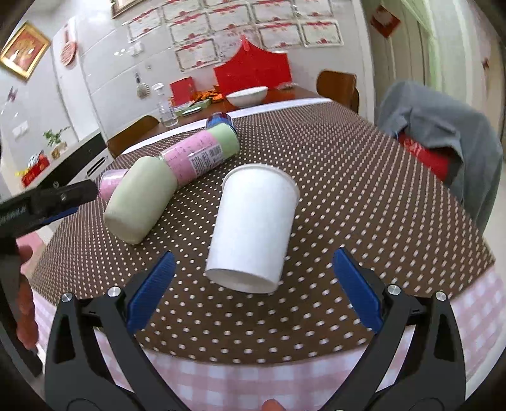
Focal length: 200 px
[request] is the white paper cup near (250, 240) over 7.3 cm wide
Format: JSON
[reply] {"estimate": false}
[request] Which is at a greater distance from the camera, the white bowl or the white paper cup near (250, 240)? Format: JSON
[reply] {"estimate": "white bowl"}
